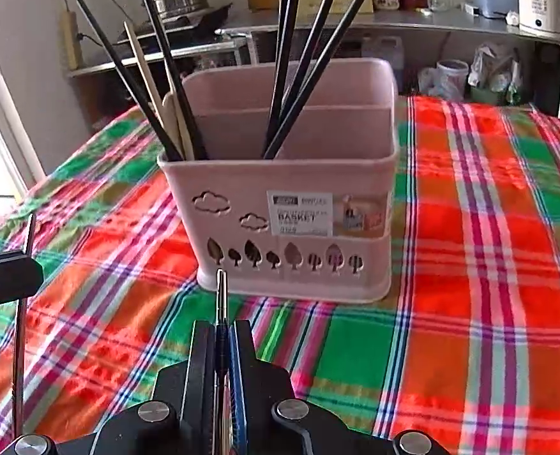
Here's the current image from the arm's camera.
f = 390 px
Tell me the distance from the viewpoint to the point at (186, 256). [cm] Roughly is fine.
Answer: ~32 cm.
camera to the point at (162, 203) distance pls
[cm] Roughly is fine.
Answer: ~39 cm.
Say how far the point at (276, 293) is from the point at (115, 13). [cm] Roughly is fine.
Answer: ~167 cm.
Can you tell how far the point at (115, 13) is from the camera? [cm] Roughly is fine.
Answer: ~143 cm.
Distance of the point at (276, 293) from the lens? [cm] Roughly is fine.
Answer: ~28 cm.
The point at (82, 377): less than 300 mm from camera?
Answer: Yes.
